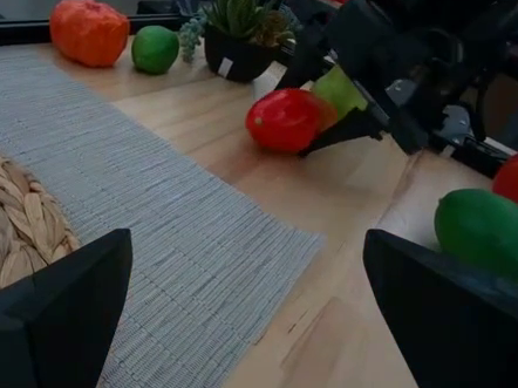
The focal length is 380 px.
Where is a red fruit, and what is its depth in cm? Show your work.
Pixel: (284, 115)
Edges: (252, 107), (318, 131)
Span in the image = sqrt((318 - 252)^2 + (131 - 107)^2) = 70 px
Real span ≈ 6.5 cm
Distance = focal length * real span / span in the image = 380 * 6.5 / 70 = 35.3 cm
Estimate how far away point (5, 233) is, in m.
0.20
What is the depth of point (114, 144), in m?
0.31
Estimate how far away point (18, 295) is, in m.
0.07
